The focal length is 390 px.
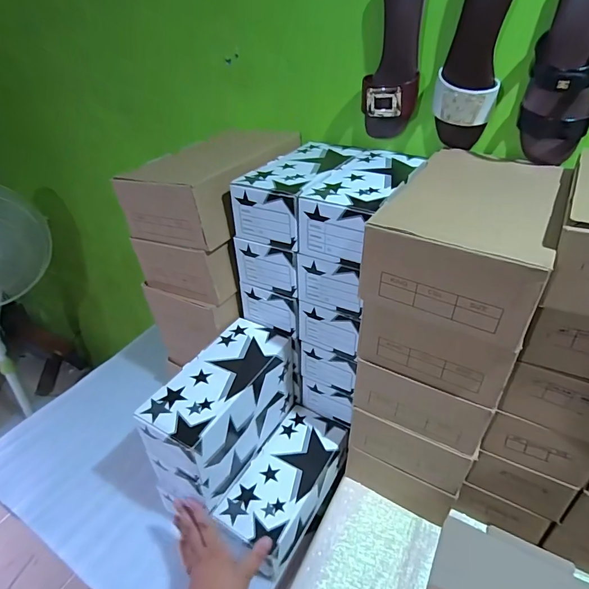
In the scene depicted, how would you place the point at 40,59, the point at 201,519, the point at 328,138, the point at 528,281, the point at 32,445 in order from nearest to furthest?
the point at 528,281, the point at 201,519, the point at 328,138, the point at 32,445, the point at 40,59

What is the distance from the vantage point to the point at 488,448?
23.81 inches

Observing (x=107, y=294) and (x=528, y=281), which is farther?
(x=107, y=294)

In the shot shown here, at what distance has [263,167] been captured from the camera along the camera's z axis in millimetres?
671

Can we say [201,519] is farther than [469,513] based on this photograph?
No

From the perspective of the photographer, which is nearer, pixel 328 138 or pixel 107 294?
pixel 328 138

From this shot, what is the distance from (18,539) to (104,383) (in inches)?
39.76

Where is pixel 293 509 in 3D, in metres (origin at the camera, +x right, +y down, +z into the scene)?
(-0.002, 0.357, 0.648)

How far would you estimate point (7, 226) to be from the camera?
1278 mm

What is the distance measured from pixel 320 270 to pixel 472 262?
24.8 cm

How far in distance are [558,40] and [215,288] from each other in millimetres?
609

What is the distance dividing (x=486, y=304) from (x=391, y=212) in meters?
0.15

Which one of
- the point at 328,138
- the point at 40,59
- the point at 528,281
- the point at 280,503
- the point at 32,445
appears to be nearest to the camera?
the point at 528,281

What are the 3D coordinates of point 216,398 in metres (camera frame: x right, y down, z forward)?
(-0.122, 0.162, 0.611)

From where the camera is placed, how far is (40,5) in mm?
1309

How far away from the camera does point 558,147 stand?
0.57 meters

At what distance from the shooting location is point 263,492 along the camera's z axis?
0.68m

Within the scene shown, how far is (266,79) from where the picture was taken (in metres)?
0.80

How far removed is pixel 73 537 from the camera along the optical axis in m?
0.72

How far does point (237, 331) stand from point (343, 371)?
0.694 ft

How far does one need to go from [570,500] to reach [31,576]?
169.9 cm

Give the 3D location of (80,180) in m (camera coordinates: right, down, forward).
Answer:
(-0.841, -0.450, 1.536)

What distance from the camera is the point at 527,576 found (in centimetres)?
65.2
